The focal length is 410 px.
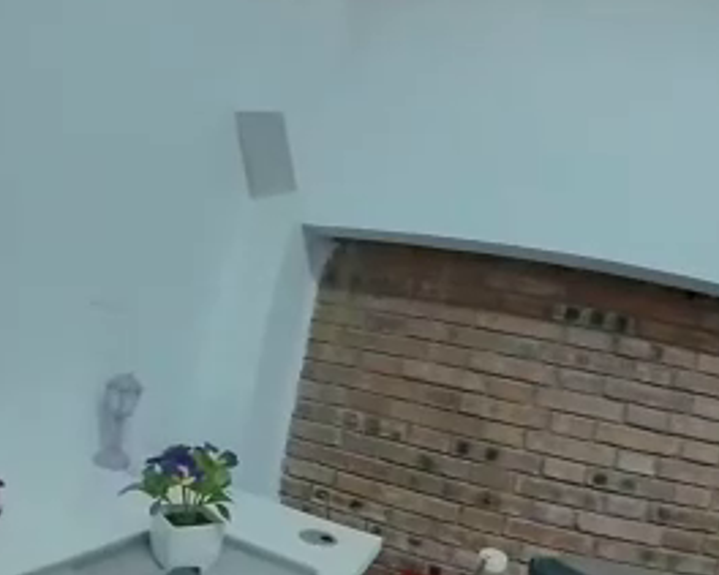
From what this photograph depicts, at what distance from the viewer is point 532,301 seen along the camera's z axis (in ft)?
3.425

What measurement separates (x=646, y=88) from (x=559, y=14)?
34.8 centimetres

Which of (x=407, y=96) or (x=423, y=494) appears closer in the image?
(x=423, y=494)

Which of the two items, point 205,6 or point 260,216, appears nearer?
point 205,6

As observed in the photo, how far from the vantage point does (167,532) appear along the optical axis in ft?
1.190

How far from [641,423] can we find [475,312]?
523 mm

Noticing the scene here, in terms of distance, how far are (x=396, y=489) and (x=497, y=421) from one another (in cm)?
32.5

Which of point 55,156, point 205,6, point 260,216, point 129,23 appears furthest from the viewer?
point 260,216

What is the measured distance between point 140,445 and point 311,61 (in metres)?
1.171

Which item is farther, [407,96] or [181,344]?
[407,96]

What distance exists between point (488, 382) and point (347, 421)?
0.401 m

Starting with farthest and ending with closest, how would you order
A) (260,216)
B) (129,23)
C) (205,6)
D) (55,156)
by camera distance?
(260,216) > (205,6) > (129,23) > (55,156)

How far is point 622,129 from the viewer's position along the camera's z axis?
943 millimetres

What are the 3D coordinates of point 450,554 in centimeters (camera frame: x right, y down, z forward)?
(24.0, 68.8, 90.7)

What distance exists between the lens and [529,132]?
1.010m

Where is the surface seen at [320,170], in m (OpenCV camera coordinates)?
(-0.109, -0.328, 1.152)

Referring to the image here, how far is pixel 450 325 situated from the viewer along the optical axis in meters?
1.089

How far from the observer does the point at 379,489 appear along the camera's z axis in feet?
3.314

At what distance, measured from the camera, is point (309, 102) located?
119.0cm

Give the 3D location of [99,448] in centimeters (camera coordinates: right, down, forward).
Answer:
(-52.1, 29.9, 69.5)

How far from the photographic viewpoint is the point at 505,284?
3.535 ft

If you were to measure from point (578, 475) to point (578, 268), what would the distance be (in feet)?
1.782

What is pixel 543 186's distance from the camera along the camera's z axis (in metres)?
0.966
